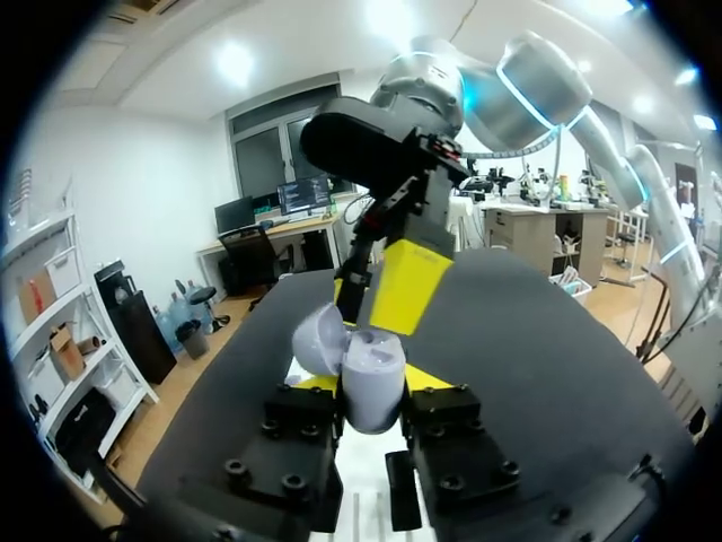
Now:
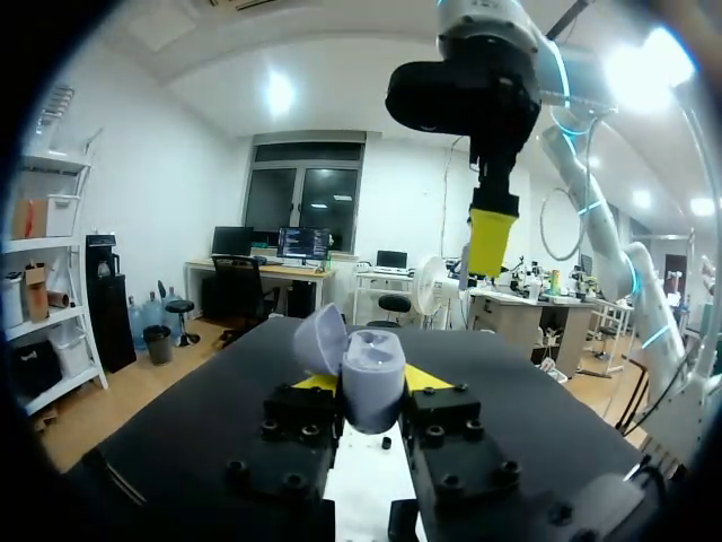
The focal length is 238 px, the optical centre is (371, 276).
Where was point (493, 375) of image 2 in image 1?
[505, 296]
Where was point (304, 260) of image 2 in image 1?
[309, 210]
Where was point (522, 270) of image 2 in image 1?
[530, 178]
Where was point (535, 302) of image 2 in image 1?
[547, 209]
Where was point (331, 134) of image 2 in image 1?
[302, 85]
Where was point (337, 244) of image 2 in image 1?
[338, 186]
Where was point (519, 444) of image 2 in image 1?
[532, 376]
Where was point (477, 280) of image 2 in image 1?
[485, 193]
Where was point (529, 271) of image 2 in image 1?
[537, 178]
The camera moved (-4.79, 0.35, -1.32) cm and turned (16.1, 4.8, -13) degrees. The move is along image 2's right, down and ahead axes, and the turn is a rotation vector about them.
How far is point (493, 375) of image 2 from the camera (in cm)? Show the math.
Same point in image 1: (505, 296)
Lens distortion: too large to triangulate
Depth ≈ 39.1 cm
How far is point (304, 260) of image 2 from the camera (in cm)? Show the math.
Same point in image 1: (309, 210)
Lens distortion: small
With the camera's turn undone = (309, 210) rotated by (-16.1, -4.8, 13) degrees = (299, 263)
Disparity in x = 299 - 304 = -5 px, too small to triangulate
Depth ≈ 254.0 cm
